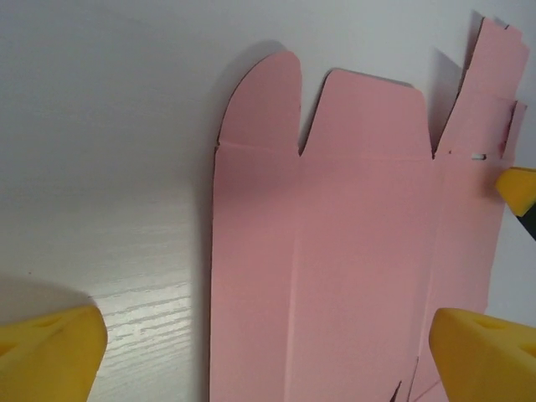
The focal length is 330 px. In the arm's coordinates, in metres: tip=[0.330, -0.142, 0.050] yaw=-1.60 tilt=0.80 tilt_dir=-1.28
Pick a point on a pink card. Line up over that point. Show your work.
Pink card: pixel (327, 246)
Spot straight below the gripper: (212, 287)
Error right in the picture: about 0.059 m
Error up in the picture: about 0.001 m
Picture right, in the arm's axes = (cos(yaw), sin(yaw)) = (cos(-1.60), sin(-1.60)) = (-0.029, -1.000)
Picture up, in the arm's axes = (-sin(yaw), cos(yaw)) = (1.000, -0.029)
Move = error right * picture right + error up * picture up = 0.059 * (-0.029, -1.000) + 0.001 * (1.000, -0.029) = (-0.001, -0.059) m
Target = tip + move = (0.330, -0.142) + (-0.001, -0.059) = (0.329, -0.201) m
Distance to move = sqrt((-0.001)^2 + (-0.059)^2) = 0.059 m
Already lined up (within 0.02 m)? 0.059 >= 0.02, so no
